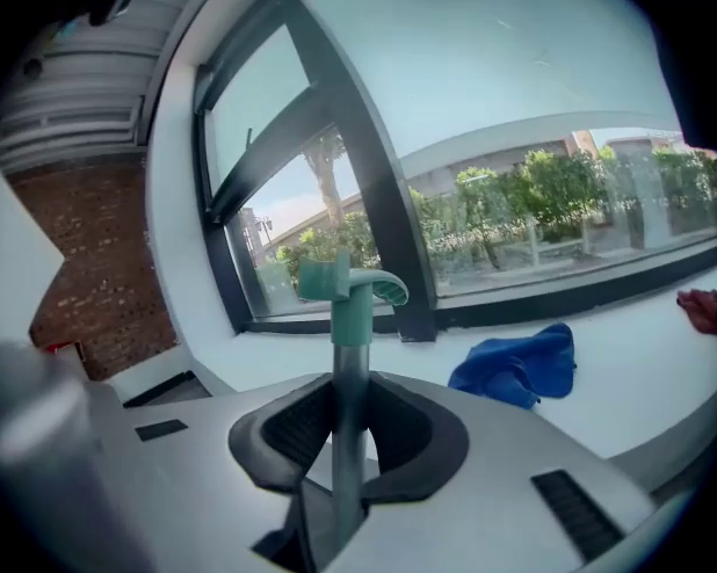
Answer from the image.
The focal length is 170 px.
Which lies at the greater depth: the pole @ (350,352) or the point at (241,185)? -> The point at (241,185) is further away.
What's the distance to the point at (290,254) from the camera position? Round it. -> 65 centimetres, roughly.
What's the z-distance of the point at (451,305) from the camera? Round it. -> I'd estimate 36 centimetres.
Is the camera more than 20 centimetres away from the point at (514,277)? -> yes
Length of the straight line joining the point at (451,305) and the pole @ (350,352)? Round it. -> ~34 centimetres
